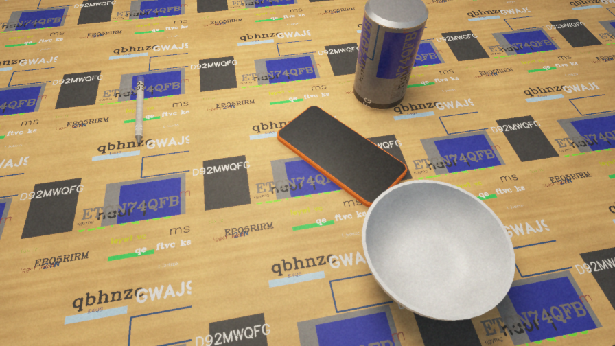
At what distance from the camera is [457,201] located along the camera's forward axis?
1.196 feet

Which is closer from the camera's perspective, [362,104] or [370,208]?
[370,208]

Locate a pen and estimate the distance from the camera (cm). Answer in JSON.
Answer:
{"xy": [139, 109], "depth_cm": 46.2}

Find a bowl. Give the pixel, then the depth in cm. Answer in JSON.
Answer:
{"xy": [438, 250], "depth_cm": 36.6}

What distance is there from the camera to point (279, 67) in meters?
0.52

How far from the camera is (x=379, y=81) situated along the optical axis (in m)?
0.44

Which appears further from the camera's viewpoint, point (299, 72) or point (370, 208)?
point (299, 72)

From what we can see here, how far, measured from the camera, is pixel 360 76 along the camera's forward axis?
0.45 metres

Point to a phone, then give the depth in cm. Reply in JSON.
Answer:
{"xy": [342, 154], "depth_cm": 42.6}

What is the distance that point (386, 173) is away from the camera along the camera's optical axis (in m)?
0.41

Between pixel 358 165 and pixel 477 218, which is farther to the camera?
pixel 358 165

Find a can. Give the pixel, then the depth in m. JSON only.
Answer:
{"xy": [388, 51], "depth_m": 0.402}

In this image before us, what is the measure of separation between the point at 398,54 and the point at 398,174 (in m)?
0.13

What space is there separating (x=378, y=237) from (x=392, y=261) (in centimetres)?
2.6

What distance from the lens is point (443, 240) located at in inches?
14.63

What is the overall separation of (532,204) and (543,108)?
15.2 cm

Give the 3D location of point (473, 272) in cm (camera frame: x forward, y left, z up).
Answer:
(34.7, -15.1, -9.1)

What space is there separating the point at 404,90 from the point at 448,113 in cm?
6.4

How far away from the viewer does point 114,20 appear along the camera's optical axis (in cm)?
57.9

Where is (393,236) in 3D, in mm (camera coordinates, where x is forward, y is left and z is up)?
(372, -84, -62)

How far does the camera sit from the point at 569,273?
0.36 m
